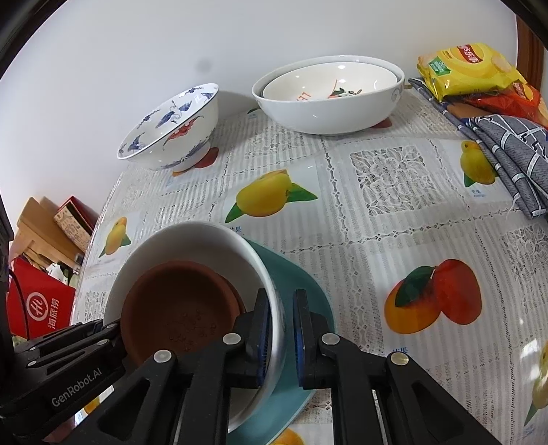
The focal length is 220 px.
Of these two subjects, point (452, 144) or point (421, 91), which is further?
point (421, 91)

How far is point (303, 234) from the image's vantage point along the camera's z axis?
188 mm

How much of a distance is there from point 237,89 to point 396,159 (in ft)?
0.957

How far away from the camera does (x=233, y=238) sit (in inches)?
4.46

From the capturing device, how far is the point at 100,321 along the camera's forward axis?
0.111 metres

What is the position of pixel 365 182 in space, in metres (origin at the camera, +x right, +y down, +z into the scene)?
(0.086, -0.040, 0.200)

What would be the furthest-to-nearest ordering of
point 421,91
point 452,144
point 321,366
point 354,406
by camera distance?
point 421,91, point 452,144, point 321,366, point 354,406

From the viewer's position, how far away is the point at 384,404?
1.85 inches

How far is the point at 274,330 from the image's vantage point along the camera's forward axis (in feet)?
0.256

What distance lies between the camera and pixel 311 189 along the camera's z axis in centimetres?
21.1

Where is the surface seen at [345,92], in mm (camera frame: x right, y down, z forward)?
(106, -203, 293)

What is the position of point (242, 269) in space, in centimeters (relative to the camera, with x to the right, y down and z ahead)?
(-1.7, 2.6, 12.0)

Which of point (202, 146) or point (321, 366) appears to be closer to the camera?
point (321, 366)

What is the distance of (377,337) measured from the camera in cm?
12.5

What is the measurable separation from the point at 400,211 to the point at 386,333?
0.336 ft

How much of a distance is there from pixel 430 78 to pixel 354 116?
0.188 metres

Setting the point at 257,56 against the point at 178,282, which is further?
the point at 257,56

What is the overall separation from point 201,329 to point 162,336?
26mm

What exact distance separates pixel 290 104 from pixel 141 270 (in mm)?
194

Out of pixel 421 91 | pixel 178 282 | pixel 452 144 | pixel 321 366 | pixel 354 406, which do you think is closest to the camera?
pixel 354 406

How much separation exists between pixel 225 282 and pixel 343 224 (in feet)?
0.366

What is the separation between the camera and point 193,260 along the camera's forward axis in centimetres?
13.9

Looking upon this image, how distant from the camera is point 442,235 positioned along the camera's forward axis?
0.147m
